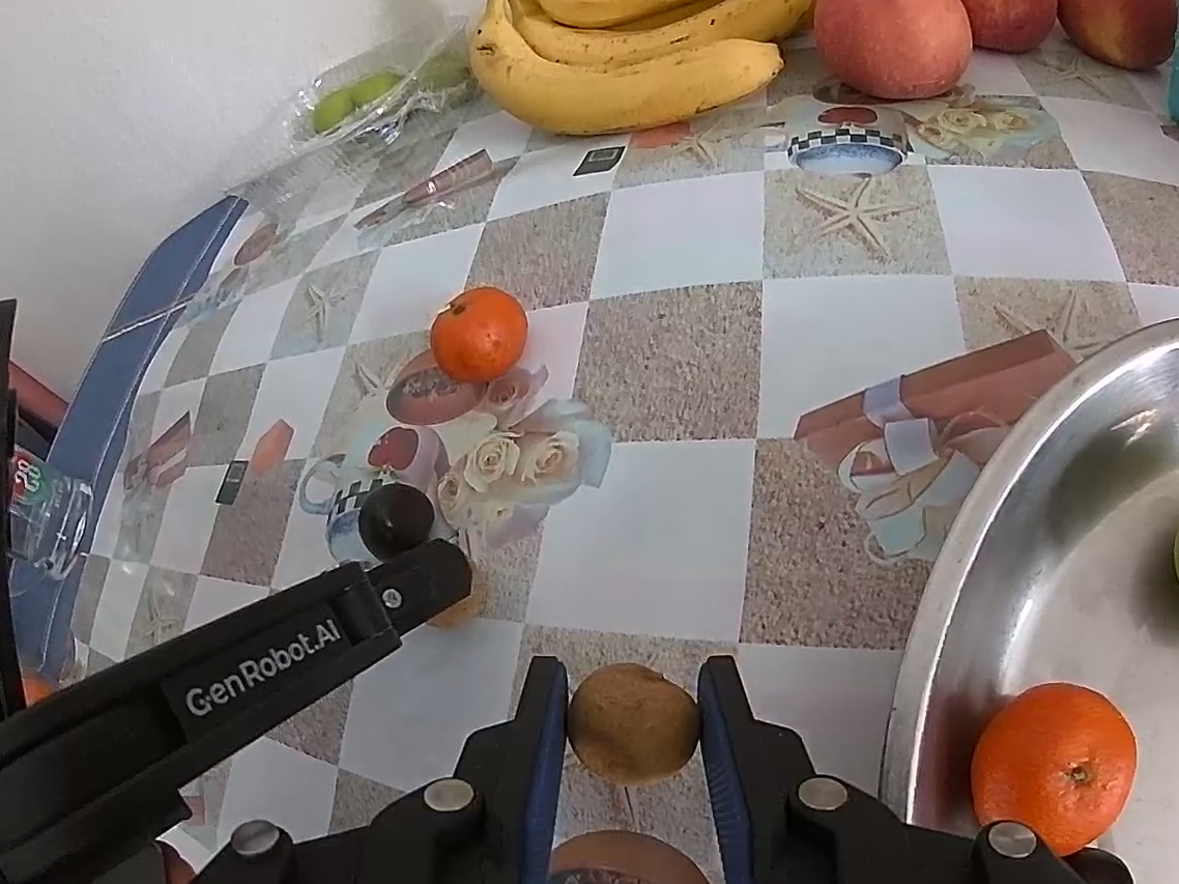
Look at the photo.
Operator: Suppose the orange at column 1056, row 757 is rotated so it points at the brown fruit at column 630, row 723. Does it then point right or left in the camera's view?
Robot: left
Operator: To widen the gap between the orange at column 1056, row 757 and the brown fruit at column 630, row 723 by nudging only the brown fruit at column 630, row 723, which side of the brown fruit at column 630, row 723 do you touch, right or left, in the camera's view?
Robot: right
